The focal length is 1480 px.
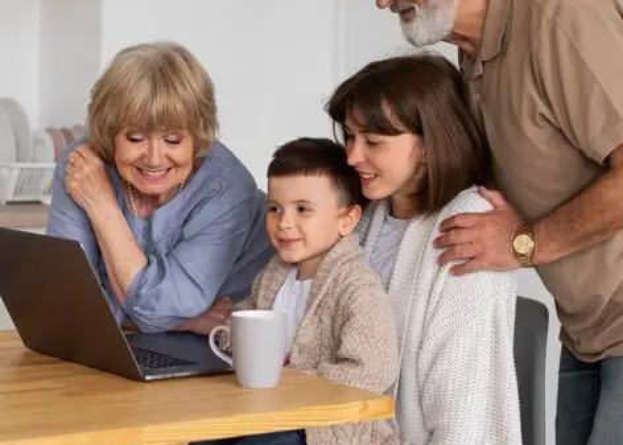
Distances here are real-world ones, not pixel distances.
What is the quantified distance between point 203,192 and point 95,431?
2.67 ft

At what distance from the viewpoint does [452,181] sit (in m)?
2.37

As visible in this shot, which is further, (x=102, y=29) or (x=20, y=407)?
(x=102, y=29)

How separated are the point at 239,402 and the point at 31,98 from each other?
2827 mm

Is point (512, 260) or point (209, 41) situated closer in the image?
point (512, 260)

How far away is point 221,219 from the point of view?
102 inches

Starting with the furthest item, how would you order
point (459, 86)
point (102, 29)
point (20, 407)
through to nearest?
point (102, 29)
point (459, 86)
point (20, 407)

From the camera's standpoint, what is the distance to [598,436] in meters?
2.35

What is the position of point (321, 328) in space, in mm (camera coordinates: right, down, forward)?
(16, 167, 2346)

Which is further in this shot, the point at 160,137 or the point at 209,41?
the point at 209,41

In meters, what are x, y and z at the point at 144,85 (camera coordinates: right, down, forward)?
(-0.28, -0.23, 2.50)

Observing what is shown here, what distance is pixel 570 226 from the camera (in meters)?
2.28

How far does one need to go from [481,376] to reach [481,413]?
0.06 meters

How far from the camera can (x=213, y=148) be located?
2667 millimetres

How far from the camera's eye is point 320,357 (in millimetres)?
2350

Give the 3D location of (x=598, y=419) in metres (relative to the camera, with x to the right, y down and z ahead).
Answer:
(0.45, 0.31, 2.37)

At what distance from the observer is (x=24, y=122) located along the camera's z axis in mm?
4341

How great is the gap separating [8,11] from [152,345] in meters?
2.47

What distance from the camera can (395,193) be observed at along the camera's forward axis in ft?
7.96

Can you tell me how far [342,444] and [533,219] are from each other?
477mm

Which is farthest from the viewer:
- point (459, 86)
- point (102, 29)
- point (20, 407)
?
point (102, 29)

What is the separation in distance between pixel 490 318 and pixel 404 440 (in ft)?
0.81

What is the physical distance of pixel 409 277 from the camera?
7.71 ft
